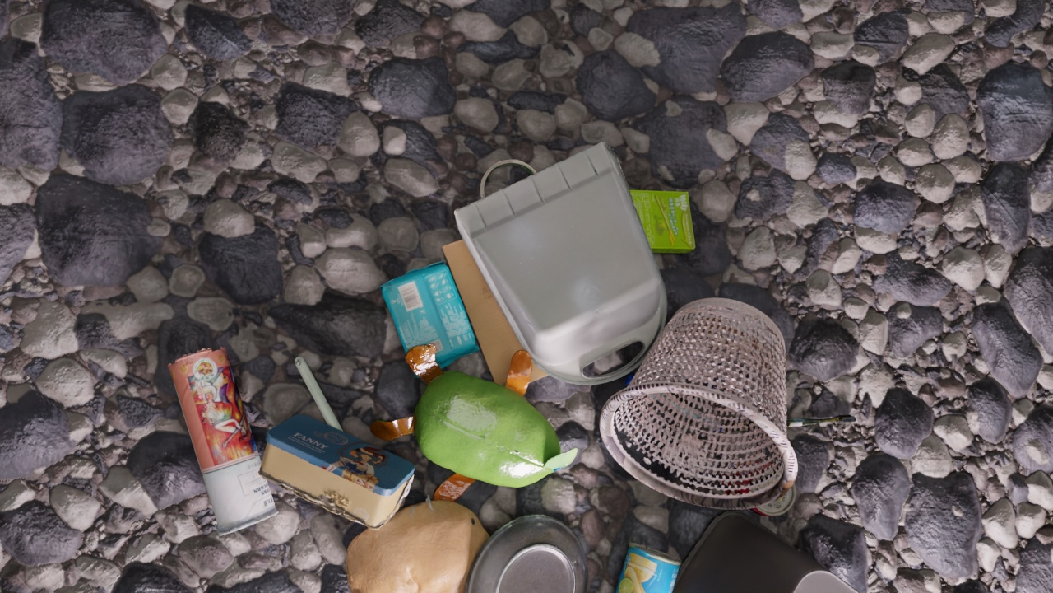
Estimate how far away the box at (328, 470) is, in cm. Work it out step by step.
Edge pixels: (266, 435), (405, 498)
Physical size across the line of sight ≈ 18.3 cm
Size in the image = √((405 - 266)² + (498 - 435)²) = 153 px
Focal length ≈ 750 px
Distance = focal length · physical size / size in the image = 750 · 18.3 / 153 = 89.7 cm
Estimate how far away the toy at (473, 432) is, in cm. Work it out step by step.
Edge pixels: (370, 429), (555, 431)
Physical size across the line of sight ≈ 23.1 cm
Size in the image = √((555 - 370)² + (431 - 429)²) = 185 px
Distance = focal length · physical size / size in the image = 750 · 23.1 / 185 = 93.6 cm
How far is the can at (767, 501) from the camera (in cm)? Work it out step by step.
Edge pixels: (725, 508), (794, 484)
Physical size across the line of sight ≈ 9.5 cm
Size in the image = √((794 - 725)² + (508 - 484)²) = 73 px
Distance = focal length · physical size / size in the image = 750 · 9.5 / 73 = 97.6 cm
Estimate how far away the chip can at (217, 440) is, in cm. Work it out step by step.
Edge pixels: (196, 351), (249, 526)
Physical size across the line of sight ≈ 22.1 cm
Size in the image = √((249 - 196)² + (526 - 351)²) = 183 px
Distance = focal length · physical size / size in the image = 750 · 22.1 / 183 = 90.6 cm
